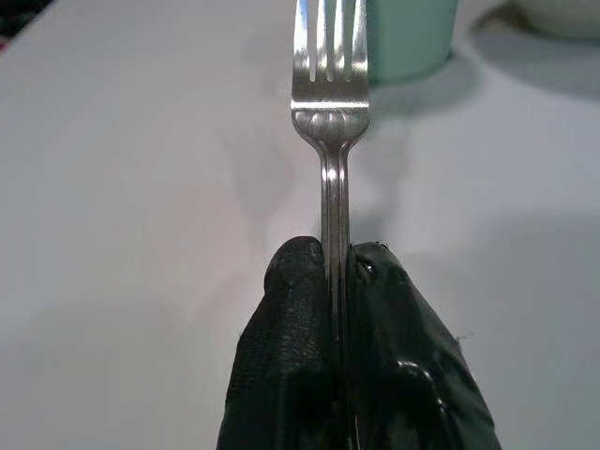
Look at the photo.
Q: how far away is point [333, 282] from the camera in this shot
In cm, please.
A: 9.1
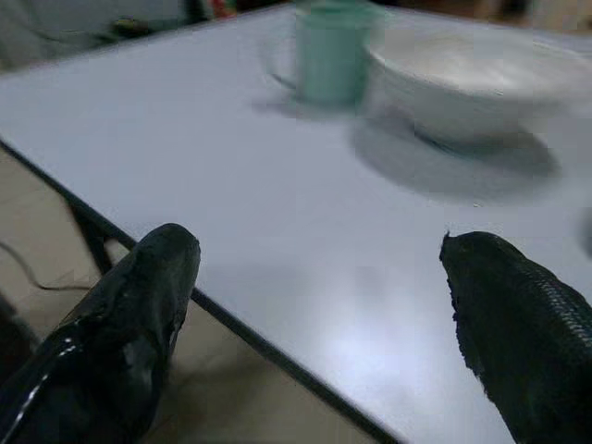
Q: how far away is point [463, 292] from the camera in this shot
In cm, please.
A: 8.7
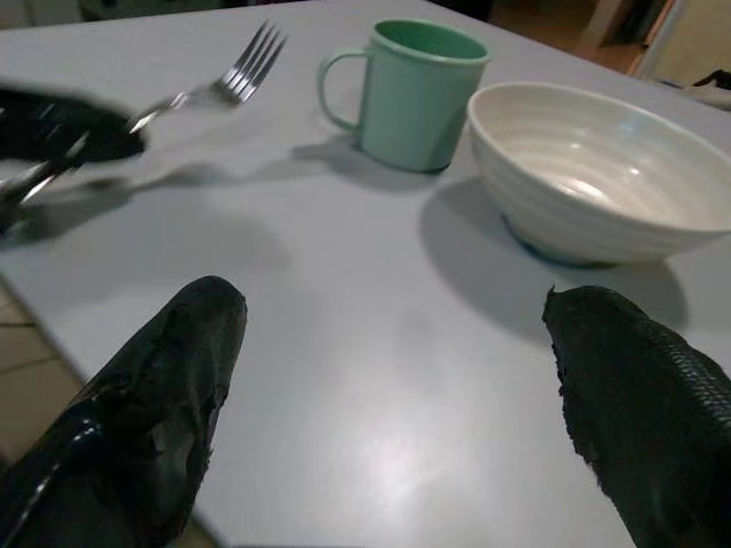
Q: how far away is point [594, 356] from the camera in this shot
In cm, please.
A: 8.0
